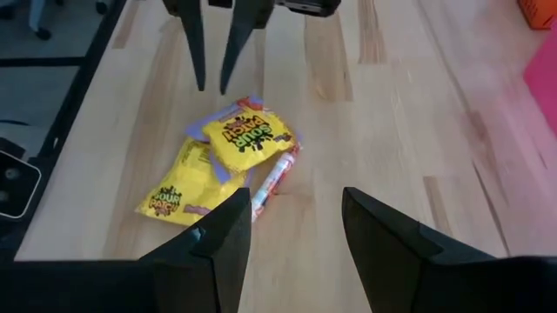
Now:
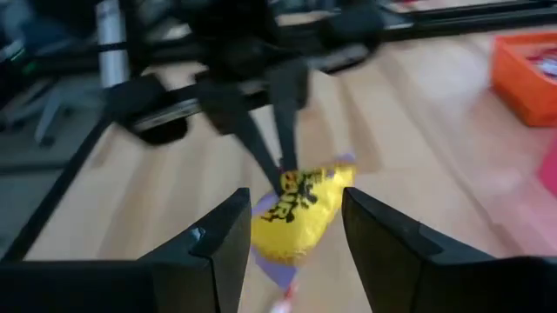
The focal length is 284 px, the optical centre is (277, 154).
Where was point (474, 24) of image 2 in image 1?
out of view
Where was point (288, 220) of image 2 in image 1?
moved
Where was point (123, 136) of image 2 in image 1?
[140, 18]
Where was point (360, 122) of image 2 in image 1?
[371, 15]
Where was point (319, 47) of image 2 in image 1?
moved
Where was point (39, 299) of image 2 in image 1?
on the gripper
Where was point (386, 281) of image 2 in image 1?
on the gripper
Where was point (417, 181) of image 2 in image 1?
[413, 72]
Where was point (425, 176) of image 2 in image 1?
[421, 69]
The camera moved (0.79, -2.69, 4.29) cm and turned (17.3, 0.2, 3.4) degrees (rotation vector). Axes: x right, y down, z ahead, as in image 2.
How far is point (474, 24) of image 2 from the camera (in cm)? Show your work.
Match in image 1: out of view, so can't triangulate
Depth by eye ≈ 45.7 cm
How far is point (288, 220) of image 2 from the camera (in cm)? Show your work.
Match in image 1: it moved, so can't triangulate
Depth by eye ≈ 14.4 cm
